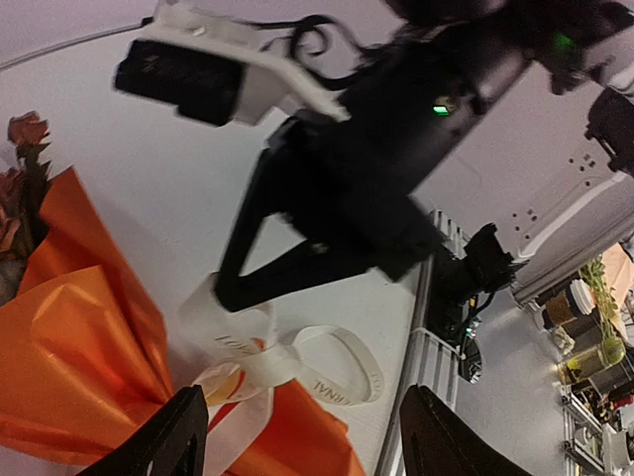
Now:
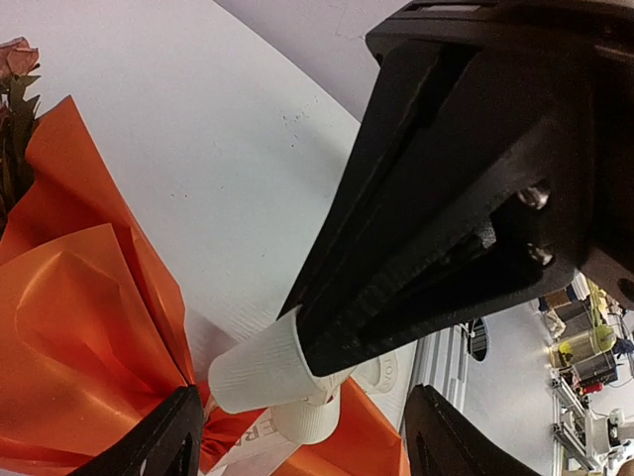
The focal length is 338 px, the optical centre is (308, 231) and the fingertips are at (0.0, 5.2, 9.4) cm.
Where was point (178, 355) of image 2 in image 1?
[160, 371]
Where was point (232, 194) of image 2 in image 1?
[216, 236]
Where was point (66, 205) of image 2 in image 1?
[73, 251]
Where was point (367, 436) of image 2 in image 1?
[319, 443]
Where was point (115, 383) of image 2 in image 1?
[109, 387]
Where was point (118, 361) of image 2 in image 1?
[111, 370]
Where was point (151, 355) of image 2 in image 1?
[137, 368]
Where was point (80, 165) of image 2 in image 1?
[79, 221]
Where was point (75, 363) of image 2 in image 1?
[78, 369]
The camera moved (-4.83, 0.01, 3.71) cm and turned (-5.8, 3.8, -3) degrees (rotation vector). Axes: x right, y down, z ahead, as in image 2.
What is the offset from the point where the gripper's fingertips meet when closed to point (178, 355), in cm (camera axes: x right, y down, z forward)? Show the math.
In image 1: (160, 371)
Lens distortion: too large to triangulate
Depth ≈ 15.9 cm
Right of the camera ≈ -6.7 cm
Down from the camera ≈ 6.4 cm
Offset = (right, down, depth) − fingertips = (-6.7, 6.4, 15.9) − (0.0, 5.2, 9.4) = (-6.7, 1.2, 6.5) cm
Between the fingers? no
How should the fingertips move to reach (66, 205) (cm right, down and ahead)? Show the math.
In image 1: (73, 251)
Lens distortion: too large to triangulate
Depth ≈ 14.8 cm
Right of the camera ≈ -12.9 cm
Down from the camera ≈ -1.4 cm
Offset = (right, down, depth) − fingertips = (-12.9, -1.4, 14.8) − (0.0, 5.2, 9.4) = (-12.9, -6.6, 5.4) cm
Between the fingers? no
